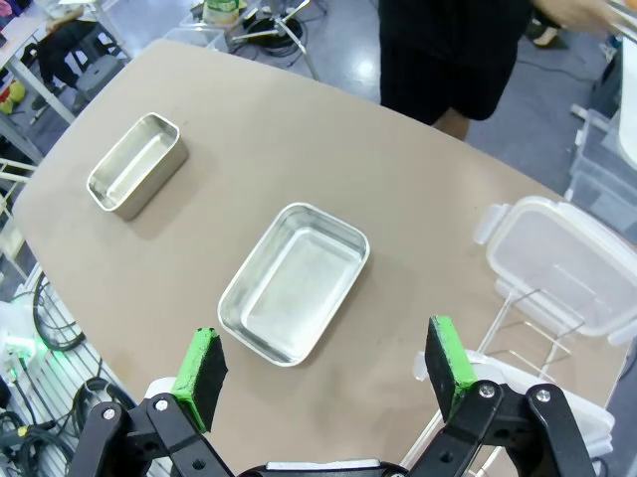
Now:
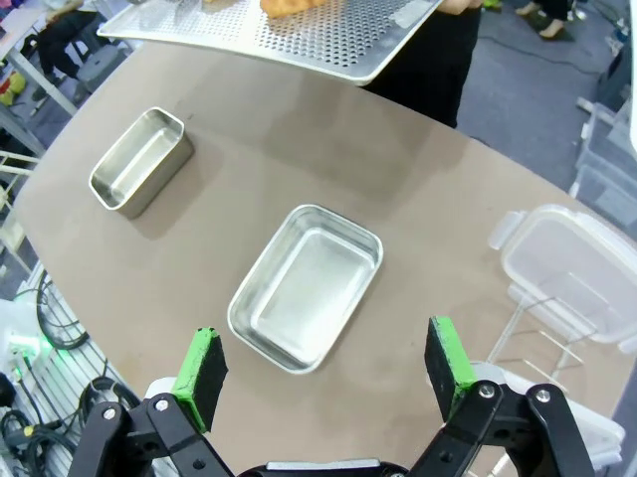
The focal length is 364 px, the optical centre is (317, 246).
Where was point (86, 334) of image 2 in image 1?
[81, 335]
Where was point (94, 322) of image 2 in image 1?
[92, 322]
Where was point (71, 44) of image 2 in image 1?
[70, 53]
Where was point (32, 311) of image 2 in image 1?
[29, 313]
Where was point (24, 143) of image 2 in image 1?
[23, 151]
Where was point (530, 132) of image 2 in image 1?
[523, 140]
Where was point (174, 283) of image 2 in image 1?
[168, 282]
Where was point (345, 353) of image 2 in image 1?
[334, 348]
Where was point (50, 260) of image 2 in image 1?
[48, 262]
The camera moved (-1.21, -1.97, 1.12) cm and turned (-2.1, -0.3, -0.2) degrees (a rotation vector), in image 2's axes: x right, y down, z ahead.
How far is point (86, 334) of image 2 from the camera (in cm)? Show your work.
Match in image 1: (81, 335)
Lens distortion: too large to triangulate
Depth by eye ≈ 65.3 cm
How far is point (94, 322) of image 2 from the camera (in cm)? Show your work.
Match in image 1: (92, 322)
Lens distortion: too large to triangulate
Depth by eye ≈ 50.8 cm
